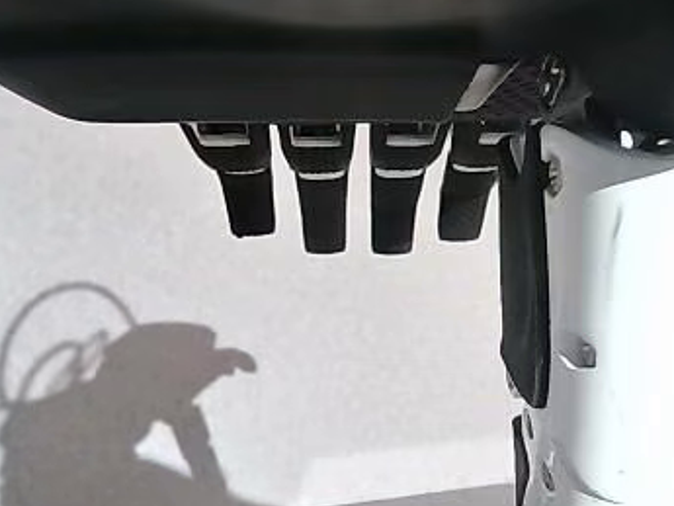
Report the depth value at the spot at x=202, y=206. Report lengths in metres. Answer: about 0.622 m
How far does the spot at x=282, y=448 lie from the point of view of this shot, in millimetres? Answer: about 572 mm
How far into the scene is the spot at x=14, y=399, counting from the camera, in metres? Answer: about 0.509 m
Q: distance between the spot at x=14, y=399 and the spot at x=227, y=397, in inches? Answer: about 6.6 in
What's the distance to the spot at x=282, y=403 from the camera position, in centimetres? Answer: about 58.5 cm
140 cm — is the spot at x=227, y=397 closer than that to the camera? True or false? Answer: true
